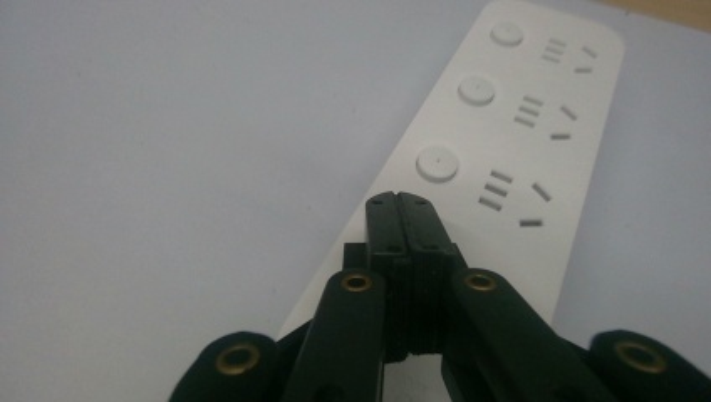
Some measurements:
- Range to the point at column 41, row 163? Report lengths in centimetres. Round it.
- Approximately 17cm.
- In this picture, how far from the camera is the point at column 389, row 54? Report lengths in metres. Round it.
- Approximately 0.21m.
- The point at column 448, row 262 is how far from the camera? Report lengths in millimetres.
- Approximately 77mm.
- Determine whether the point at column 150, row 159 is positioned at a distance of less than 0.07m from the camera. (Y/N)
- N.
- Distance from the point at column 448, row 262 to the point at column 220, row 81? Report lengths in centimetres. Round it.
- Approximately 17cm.
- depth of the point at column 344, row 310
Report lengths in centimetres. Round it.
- Approximately 6cm.
